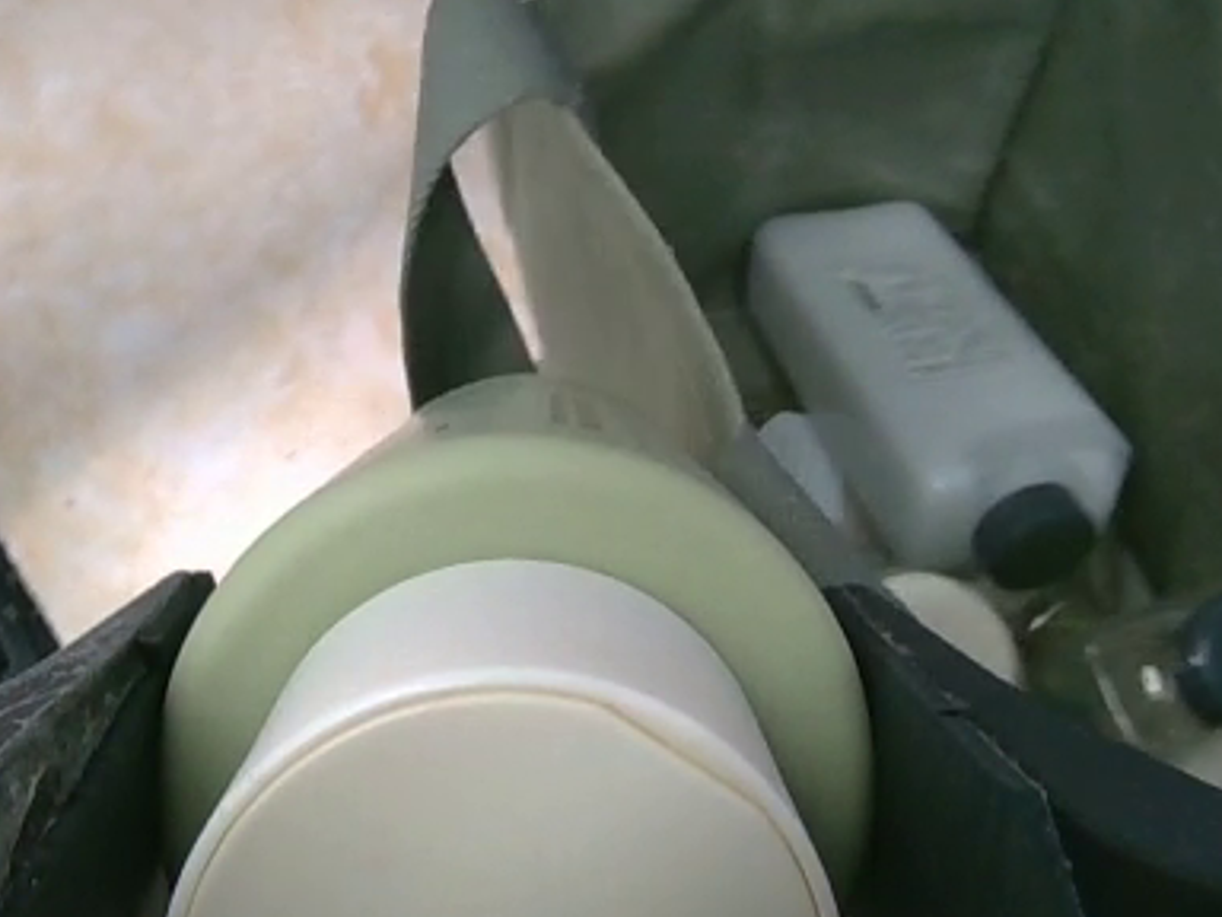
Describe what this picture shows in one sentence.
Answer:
A gripper with dark jaws holds a pale green container with a cream cap above a dark green fabric bag or bin that has a white bottle and other containers inside.
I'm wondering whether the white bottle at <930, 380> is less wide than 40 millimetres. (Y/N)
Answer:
N.
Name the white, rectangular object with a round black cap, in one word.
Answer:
Bottle
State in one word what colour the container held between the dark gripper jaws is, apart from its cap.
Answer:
Green
